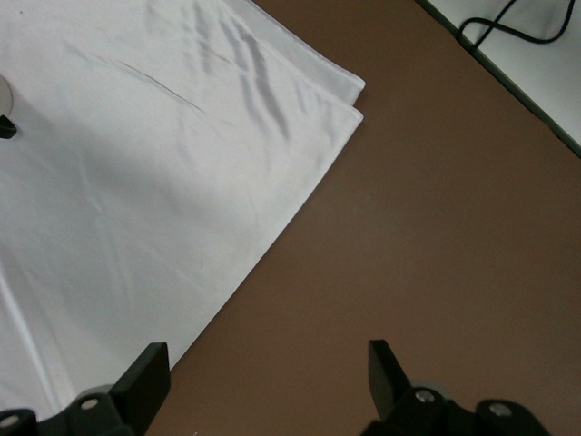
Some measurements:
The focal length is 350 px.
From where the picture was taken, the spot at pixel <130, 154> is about 49.4 cm away.
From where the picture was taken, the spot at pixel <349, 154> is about 51.3 cm away.
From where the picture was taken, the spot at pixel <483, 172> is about 52.6 cm away.
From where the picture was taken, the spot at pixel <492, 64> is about 51.7 cm away.
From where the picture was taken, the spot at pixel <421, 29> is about 50.6 cm away.
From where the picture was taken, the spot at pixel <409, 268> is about 53.0 cm away.
